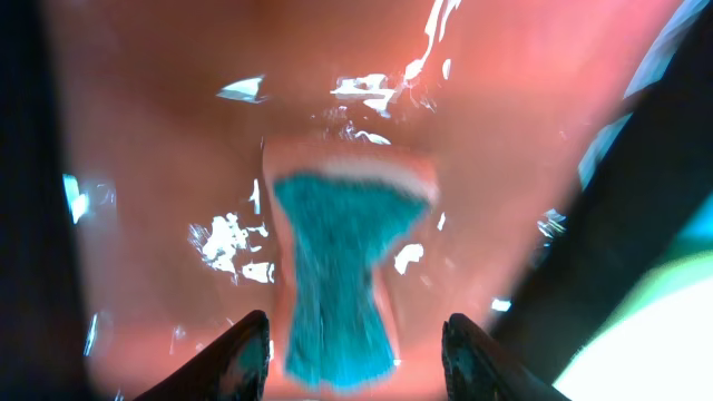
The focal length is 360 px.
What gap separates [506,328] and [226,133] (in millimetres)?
142

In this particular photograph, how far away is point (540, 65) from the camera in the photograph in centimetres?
10.6

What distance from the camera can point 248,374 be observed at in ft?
0.26

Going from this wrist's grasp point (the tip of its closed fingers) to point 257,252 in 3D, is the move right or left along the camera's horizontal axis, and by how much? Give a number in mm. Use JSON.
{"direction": "left", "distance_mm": 35}

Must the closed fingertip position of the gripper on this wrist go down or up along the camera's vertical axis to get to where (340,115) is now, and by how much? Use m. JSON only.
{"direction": "up", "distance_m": 0.060}

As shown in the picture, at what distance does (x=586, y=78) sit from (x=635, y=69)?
0.01 m

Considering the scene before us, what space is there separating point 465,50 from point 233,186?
8.2 cm

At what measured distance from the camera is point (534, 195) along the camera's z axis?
0.13 metres

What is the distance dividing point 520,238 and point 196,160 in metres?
0.12

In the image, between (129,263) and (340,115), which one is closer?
(340,115)

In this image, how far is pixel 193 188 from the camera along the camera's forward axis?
0.12 m

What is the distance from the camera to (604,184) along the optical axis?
12.9 centimetres

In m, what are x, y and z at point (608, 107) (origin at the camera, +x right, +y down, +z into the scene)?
(0.080, -0.030, 0.114)

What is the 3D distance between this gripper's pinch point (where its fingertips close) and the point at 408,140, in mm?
59

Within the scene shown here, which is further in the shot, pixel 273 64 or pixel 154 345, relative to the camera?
pixel 154 345

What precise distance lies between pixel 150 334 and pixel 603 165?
184 mm

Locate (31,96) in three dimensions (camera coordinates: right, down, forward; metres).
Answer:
(-0.089, -0.029, 0.097)

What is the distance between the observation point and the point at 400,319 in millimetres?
156

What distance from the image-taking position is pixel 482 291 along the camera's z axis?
0.15m

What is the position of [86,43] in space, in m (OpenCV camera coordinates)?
(-0.070, -0.041, 0.092)

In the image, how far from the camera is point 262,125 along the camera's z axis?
0.11 meters

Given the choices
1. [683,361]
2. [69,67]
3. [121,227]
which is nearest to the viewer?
[69,67]

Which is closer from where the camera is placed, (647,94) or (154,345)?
(647,94)

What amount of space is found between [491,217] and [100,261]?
14.1 cm

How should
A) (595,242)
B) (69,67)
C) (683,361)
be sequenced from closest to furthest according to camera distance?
1. (69,67)
2. (595,242)
3. (683,361)

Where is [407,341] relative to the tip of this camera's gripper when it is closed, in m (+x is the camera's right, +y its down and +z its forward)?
(0.023, 0.030, 0.070)

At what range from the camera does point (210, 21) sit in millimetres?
92
